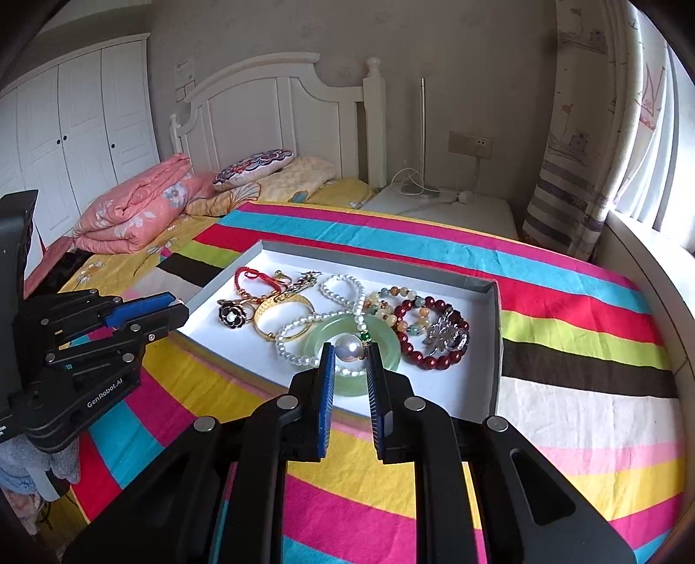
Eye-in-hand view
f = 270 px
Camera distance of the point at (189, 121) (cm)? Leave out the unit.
128.8
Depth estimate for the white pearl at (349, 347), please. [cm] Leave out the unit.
12.5
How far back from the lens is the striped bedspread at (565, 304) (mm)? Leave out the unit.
250
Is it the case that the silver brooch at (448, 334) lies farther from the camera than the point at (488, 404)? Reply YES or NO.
YES
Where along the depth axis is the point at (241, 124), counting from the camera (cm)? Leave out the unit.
117.9
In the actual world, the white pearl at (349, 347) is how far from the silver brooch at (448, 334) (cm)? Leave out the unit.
12.6
